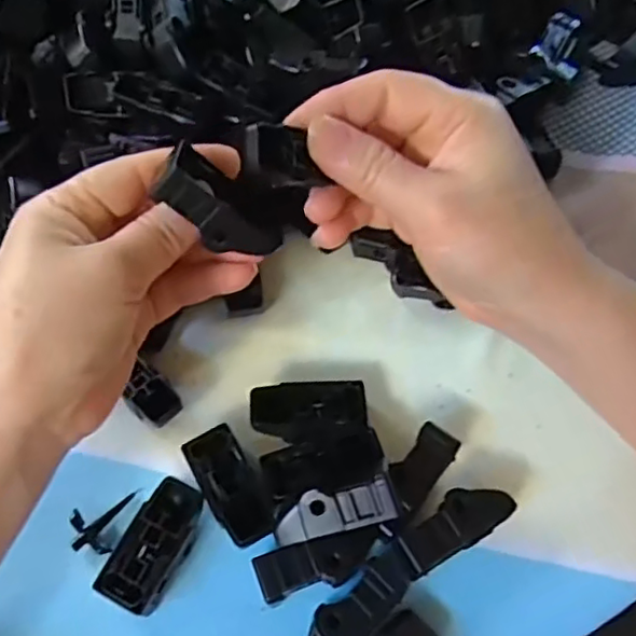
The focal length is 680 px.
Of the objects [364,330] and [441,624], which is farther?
[364,330]

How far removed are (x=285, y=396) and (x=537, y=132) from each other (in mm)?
204

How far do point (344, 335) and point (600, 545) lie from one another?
14.0cm

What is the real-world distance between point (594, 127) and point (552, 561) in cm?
24.9

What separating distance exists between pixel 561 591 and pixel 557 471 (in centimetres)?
4.7

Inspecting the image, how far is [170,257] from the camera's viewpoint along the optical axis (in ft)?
0.791

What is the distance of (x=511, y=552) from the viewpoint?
27.7 cm

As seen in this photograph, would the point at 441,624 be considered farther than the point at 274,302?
No

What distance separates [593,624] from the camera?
0.268 m

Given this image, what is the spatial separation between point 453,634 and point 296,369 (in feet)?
0.414

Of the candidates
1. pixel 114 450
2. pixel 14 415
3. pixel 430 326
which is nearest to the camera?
pixel 14 415

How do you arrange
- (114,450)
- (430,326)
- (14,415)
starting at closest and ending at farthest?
1. (14,415)
2. (114,450)
3. (430,326)

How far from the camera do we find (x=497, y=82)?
35.6 cm

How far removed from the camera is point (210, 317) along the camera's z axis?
323mm

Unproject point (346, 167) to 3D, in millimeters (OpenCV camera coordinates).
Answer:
(10, -53, 237)

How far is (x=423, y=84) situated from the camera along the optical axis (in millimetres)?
240

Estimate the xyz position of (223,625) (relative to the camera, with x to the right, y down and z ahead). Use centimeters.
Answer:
(-3.7, 11.9, 26.3)

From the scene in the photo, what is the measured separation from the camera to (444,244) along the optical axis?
9.13 inches

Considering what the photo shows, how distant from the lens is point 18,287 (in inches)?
8.41

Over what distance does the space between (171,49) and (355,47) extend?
0.085m

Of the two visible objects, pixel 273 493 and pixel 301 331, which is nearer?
pixel 273 493

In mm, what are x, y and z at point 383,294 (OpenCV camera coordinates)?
(32, -11, 332)

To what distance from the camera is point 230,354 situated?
31.5 cm
